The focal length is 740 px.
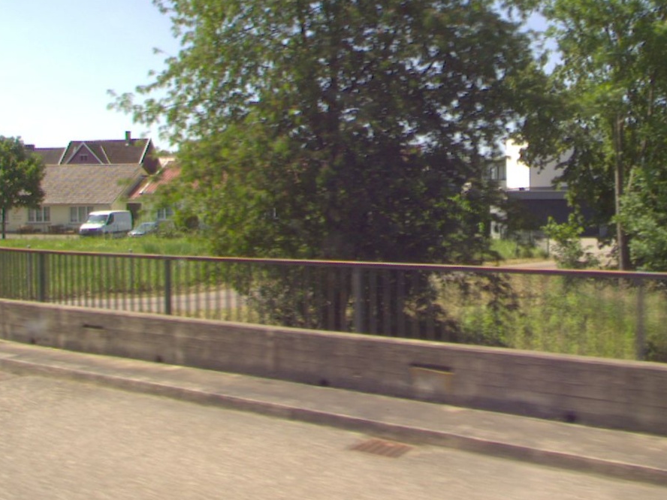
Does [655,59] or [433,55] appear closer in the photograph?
[433,55]

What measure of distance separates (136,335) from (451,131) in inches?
220

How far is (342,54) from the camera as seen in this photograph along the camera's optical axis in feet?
35.6

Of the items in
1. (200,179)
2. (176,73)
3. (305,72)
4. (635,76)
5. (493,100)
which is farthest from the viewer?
(635,76)

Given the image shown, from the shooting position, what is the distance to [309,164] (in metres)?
10.1

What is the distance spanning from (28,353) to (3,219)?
6052 cm

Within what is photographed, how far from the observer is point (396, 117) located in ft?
32.2

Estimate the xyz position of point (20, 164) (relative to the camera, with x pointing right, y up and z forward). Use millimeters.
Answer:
(-24831, 6746, 61825)

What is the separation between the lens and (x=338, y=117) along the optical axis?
11.6m

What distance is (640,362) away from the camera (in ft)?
60.6

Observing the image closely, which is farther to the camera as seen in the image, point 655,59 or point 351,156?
point 655,59

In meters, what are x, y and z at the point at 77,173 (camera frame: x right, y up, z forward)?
(-25.82, 7.59, 78.13)

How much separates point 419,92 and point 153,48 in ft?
18.4

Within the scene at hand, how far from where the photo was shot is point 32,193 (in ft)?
205

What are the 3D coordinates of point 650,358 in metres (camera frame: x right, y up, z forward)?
(8.37, -2.77, 18.88)

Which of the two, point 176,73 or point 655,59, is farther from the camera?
point 655,59

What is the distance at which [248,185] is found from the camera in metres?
9.86

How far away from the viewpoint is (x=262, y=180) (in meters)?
9.84

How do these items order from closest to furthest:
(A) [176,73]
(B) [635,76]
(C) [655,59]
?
(A) [176,73]
(C) [655,59]
(B) [635,76]

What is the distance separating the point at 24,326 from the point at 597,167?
24.2 m

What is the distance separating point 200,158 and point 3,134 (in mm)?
59494

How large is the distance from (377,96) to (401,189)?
1311 millimetres

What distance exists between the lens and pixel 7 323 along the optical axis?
28.9 ft
